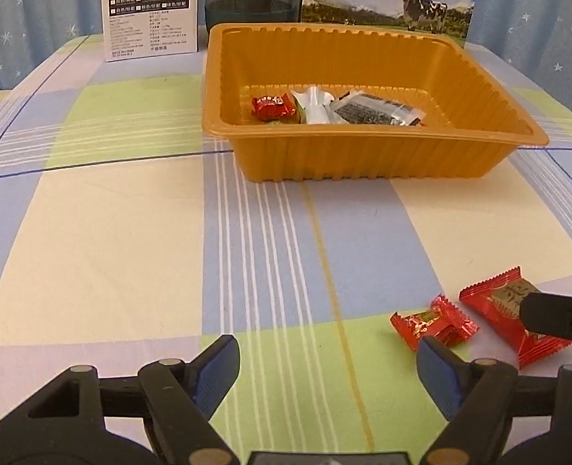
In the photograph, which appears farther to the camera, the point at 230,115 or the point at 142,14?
the point at 142,14

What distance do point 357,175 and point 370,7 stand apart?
34.7 cm

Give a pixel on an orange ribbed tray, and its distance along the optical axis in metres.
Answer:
(373, 161), 0.299 metres

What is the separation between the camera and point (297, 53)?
40.3 centimetres

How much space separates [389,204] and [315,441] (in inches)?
7.37

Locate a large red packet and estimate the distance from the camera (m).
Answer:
(509,319), 0.199 m

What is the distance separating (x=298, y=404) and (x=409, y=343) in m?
0.07

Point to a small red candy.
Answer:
(430, 327)

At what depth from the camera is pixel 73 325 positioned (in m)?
0.21

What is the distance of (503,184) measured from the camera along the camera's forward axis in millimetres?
334

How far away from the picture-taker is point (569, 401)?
0.211 feet

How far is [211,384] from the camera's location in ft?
0.37

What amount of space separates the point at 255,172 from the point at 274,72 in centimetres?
16.9

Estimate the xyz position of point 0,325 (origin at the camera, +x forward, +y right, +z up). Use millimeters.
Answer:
(204, -181, -55)

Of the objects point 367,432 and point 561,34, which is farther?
point 561,34

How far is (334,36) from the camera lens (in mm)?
396

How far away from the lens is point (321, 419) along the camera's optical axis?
7.17 inches

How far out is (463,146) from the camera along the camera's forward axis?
290 millimetres

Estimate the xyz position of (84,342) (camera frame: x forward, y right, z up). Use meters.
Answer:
(0.204, -0.115, -0.060)

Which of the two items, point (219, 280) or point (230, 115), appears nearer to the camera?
point (219, 280)
